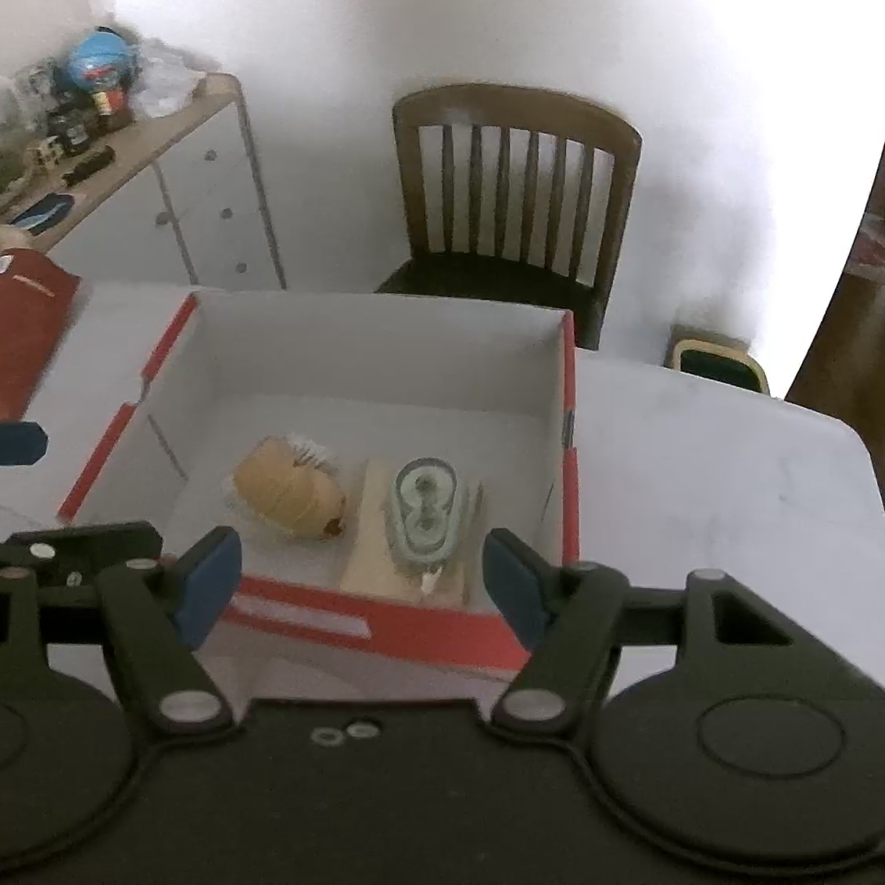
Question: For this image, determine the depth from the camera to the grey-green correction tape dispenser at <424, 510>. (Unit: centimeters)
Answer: ~35.5cm

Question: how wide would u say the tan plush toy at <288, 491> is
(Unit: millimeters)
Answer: ~75mm

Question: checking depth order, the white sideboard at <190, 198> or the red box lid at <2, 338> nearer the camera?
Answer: the red box lid

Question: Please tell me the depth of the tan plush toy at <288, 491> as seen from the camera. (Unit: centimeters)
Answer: ~36.1cm

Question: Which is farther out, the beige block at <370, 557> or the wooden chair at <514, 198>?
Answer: the wooden chair

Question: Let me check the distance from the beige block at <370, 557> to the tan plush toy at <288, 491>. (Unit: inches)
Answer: ~2.6in

